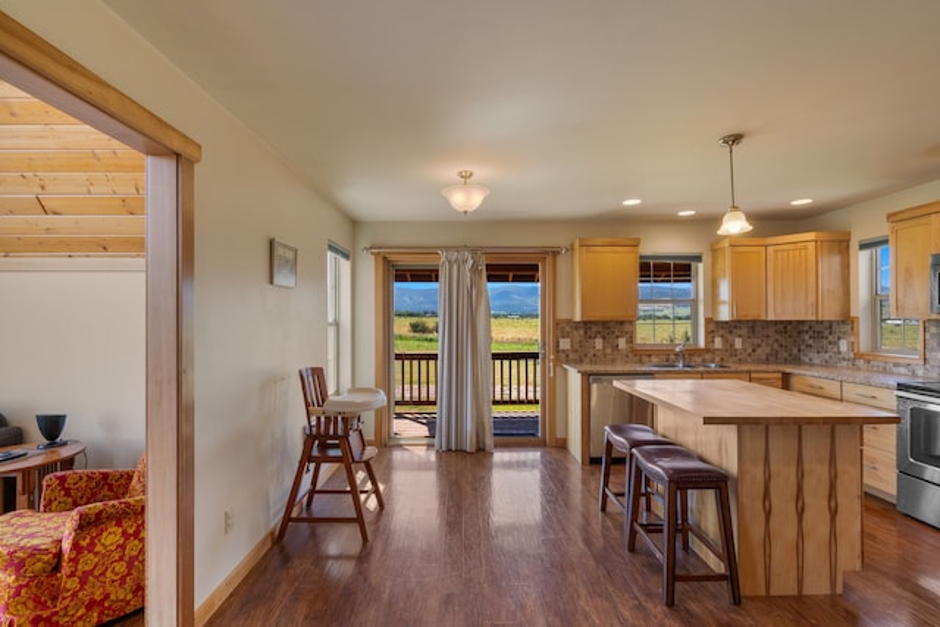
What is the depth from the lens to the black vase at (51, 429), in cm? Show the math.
Edge pixels: (51, 414), (51, 447)
Actual size across the view ≈ 20.6 cm
Size in the image = 447 − 414 = 33 px
Focal length ≈ 450 px
Depth = focal length × actual size / size in the image = 450 × 20.6 / 33 = 280.9 cm
